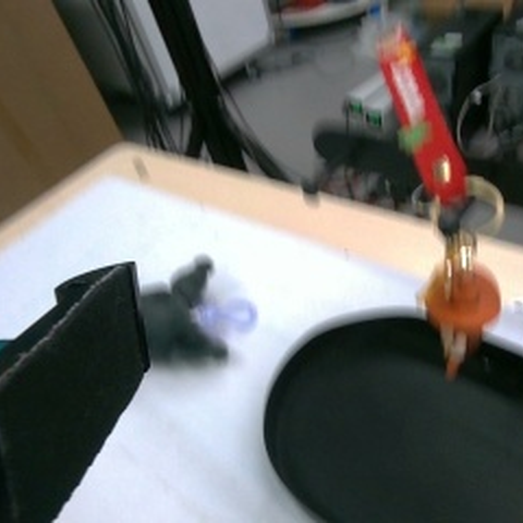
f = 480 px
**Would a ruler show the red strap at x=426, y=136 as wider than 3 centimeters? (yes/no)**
no

